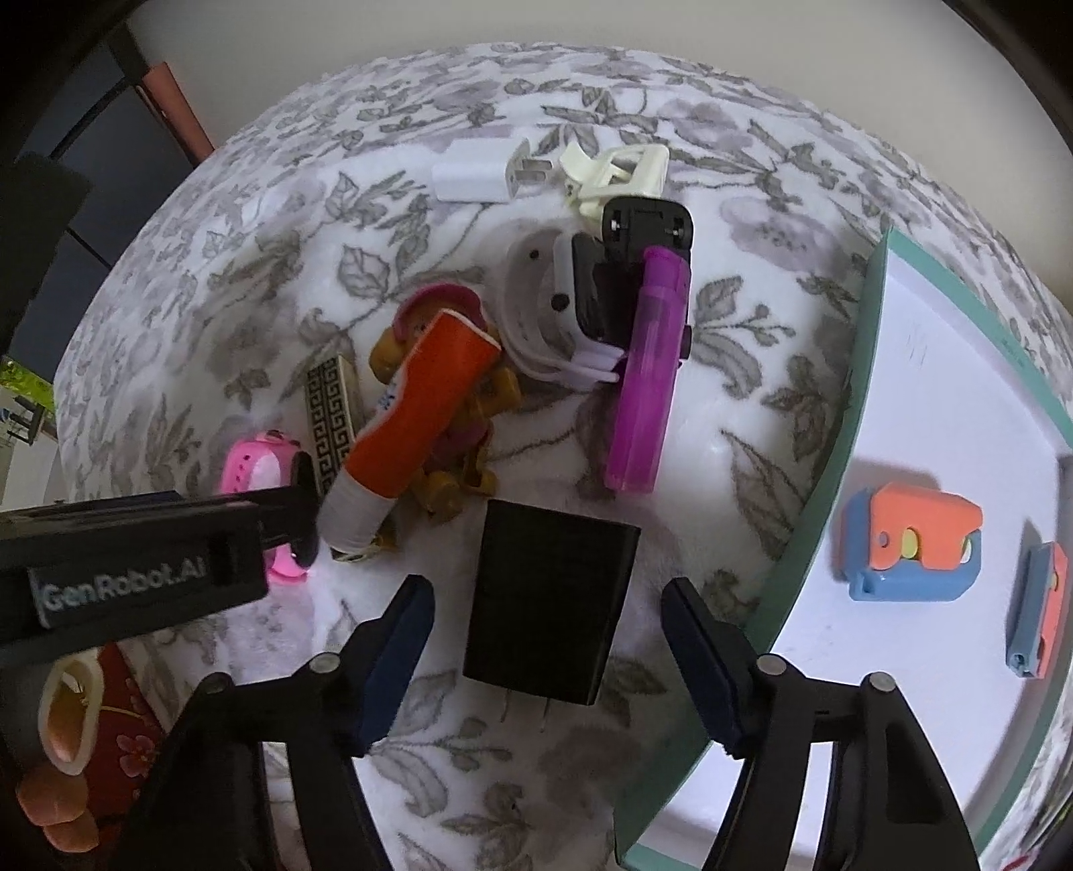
Teleop here, how wide is the black plug-in charger so I can set the jaws? (Unit: m) A rough figure will do. Format: JSON
Answer:
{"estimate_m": 0.04}
What depth would a depth sensor at the camera report for the black plug-in charger? (Unit: m) A rough figure will do. Format: JSON
Answer:
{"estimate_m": 0.10}
